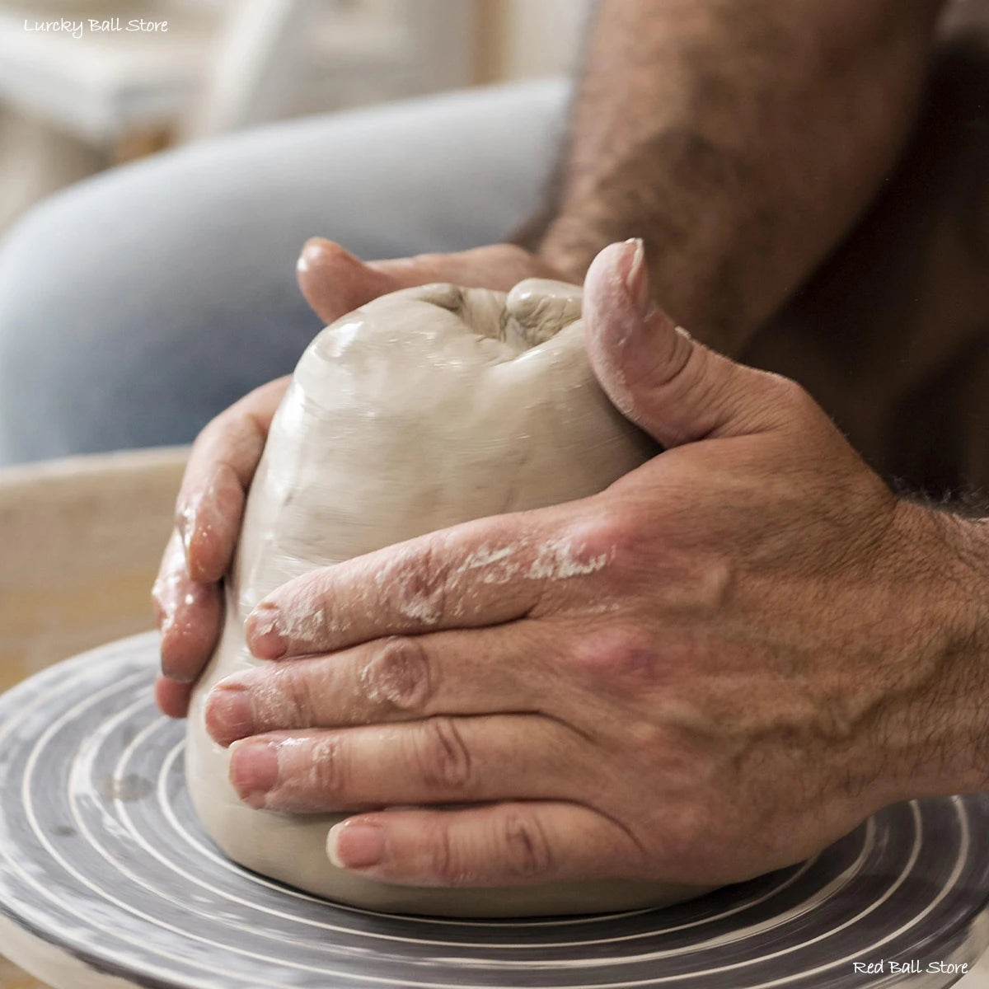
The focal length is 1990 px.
What's the camera depth reading for the lump of wet clay? Tell me briefly. Answer: Somewhere near 0.520m.
How long is the lump of wet clay in reality? Tell me briefly. Answer: Estimated 0.165m.
